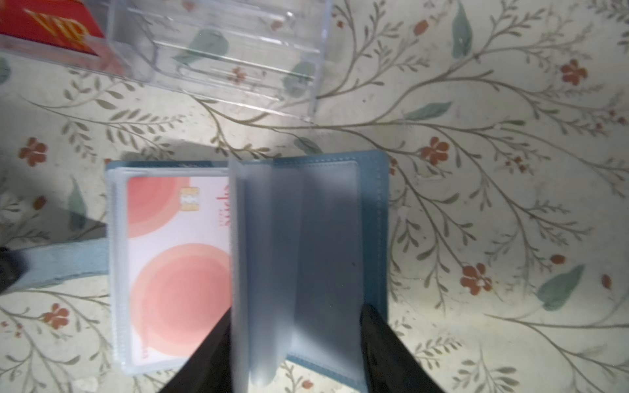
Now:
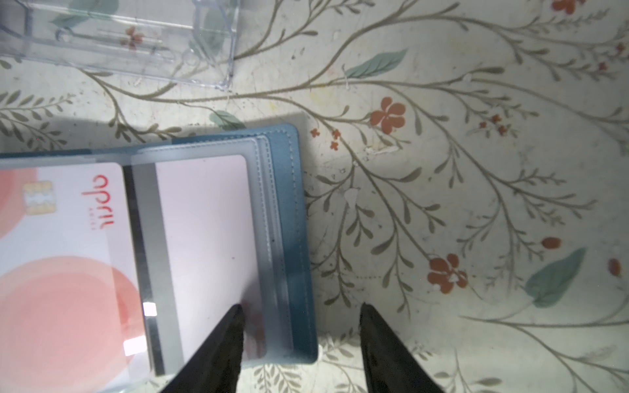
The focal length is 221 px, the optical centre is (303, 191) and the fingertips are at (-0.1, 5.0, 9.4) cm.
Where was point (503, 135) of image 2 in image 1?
[523, 172]
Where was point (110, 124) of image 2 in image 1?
[212, 141]
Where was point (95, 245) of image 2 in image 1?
[220, 237]
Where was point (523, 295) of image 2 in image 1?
[535, 300]
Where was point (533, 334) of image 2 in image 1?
[542, 332]
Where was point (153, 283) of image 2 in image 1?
[258, 271]
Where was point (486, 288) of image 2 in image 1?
[506, 292]
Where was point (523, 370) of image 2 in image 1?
[533, 362]
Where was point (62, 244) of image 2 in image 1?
[199, 234]
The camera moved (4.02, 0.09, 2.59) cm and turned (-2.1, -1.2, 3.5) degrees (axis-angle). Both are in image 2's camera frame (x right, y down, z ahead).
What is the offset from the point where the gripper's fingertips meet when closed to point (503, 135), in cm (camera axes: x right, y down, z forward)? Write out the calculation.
In image 1: (523, 172)
Lens distortion: small
Corrected for the turn = (523, 172) rotated by (2.1, 1.2, -3.5) degrees = (532, 149)
Parallax in x = 532 - 503 = 29 px
Pixels from centre = 532 - 303 = 229 px
Depth = (focal length * move right - pixels from centre * move ahead) / parallax = (221 * 4.02 - 229 * 2.59) / 29 = (888.42 - 593.11) / 29 = 295.31 / 29 = 10.2 cm
Right of the camera = (x - centre x) * depth / focal length = (503 - 303) * 10.2 / 221 = 9.2 cm
Down from the camera = (y - centre y) * depth / focal length = (135 - 191) * 10.2 / 221 = -2.6 cm
From the fingertips = (right, down, depth) - fingertips = (9.2, -2.6, 10.2) - (-0.1, 5.0, 9.4) = (9.3, -7.6, 0.8) cm
Between the fingers? no
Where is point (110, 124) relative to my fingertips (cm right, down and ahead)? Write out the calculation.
In image 1: (212, 141)
Lens distortion: small
Corrected for the turn = (212, 141) rotated by (2.1, 1.2, -3.5) degrees = (214, 138)
Parallax in x = 214 - 110 = 104 px
Pixels from centre = 214 - 303 = -89 px
Depth = (focal length * move right - pixels from centre * move ahead) / parallax = (221 * 4.02 - (-89) * 2.59) / 104 = (888.42 - (-230.51)) / 104 = 1118.93 / 104 = 10.8 cm
Right of the camera ~ -9.4 cm
Down from the camera ~ -3.1 cm
From the fingertips = (right, down, depth) - fingertips = (-9.4, -3.1, 10.8) - (-0.1, 5.0, 9.4) = (-9.3, -8.1, 1.4) cm
Between the fingers? no
